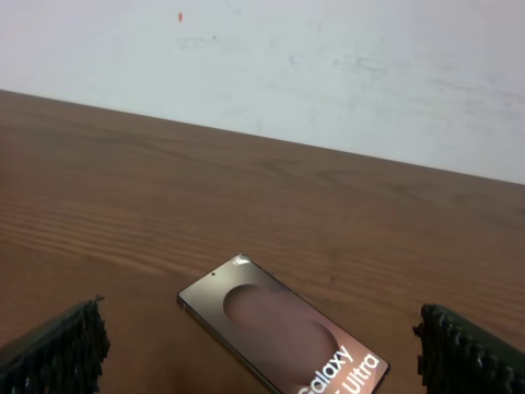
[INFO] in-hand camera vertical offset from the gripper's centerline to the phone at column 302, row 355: Down 15.8 centimeters
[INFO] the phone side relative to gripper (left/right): Right
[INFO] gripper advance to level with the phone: 12.2 centimeters
